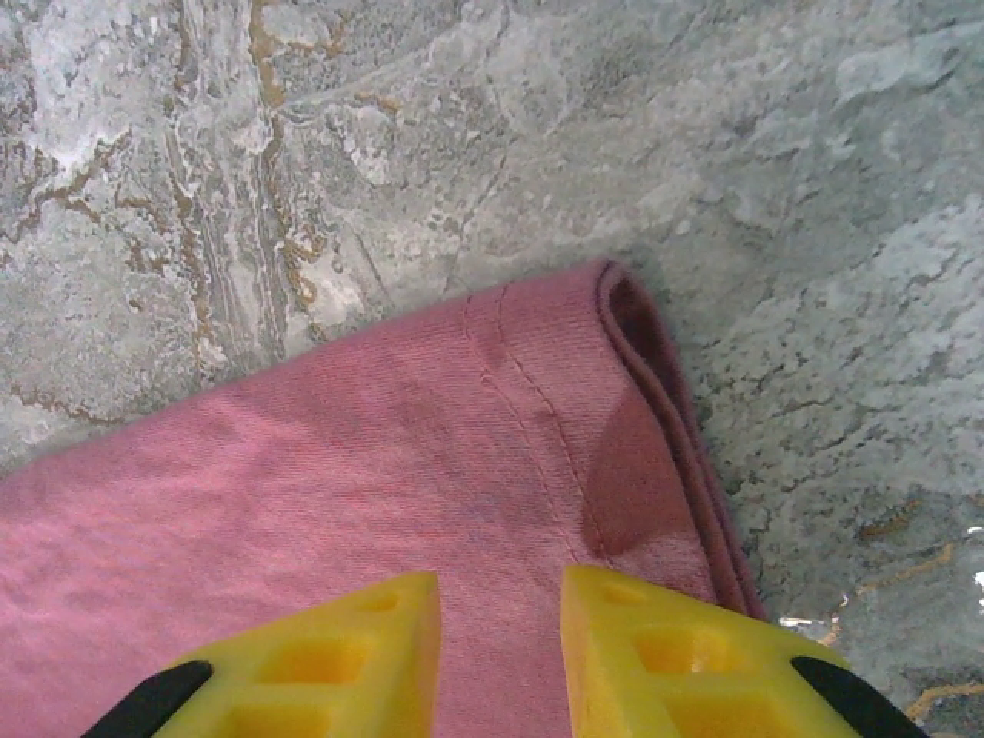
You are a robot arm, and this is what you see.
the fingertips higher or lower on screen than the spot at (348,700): Higher.
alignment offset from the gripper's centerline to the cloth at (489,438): Left: 0.002 m, then up: 0.021 m.
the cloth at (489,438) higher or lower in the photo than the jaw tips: Higher.
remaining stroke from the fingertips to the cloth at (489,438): 0.012 m.
